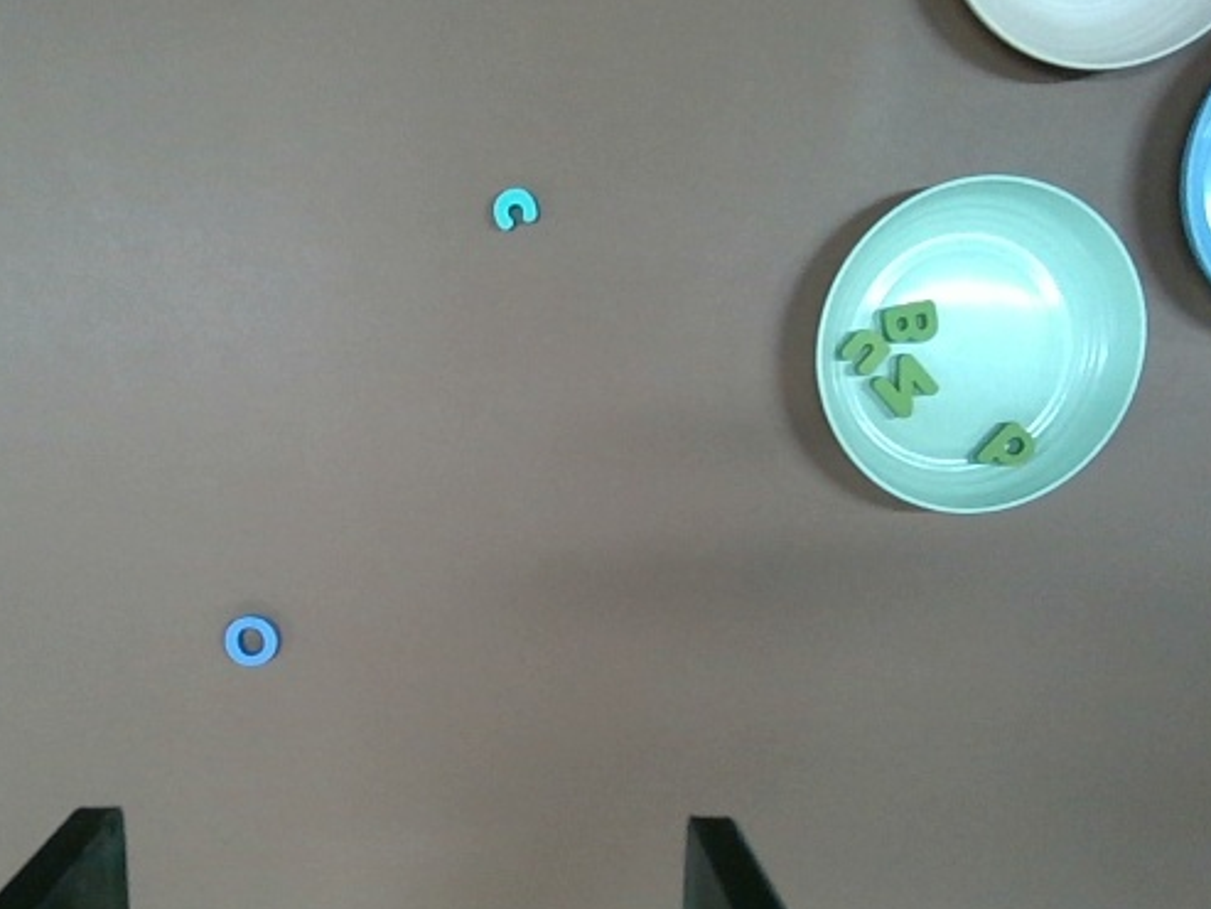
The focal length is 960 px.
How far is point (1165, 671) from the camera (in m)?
0.622
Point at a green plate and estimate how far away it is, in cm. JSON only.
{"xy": [981, 345], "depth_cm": 57.9}
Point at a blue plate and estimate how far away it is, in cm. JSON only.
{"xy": [1199, 207], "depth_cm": 55.4}
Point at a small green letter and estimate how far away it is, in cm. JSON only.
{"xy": [915, 320], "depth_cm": 57.0}
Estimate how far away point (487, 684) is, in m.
0.613
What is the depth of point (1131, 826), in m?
0.639
